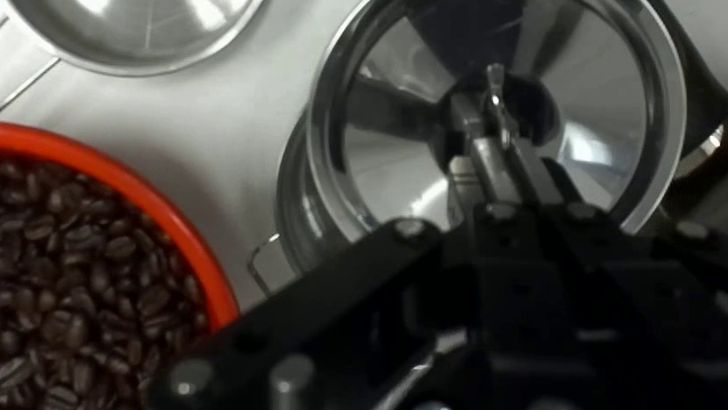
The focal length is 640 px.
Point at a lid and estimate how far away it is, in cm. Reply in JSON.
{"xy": [507, 3], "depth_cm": 17.5}
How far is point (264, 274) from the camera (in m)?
0.249
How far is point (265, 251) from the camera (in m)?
0.248
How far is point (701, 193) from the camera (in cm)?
21.3
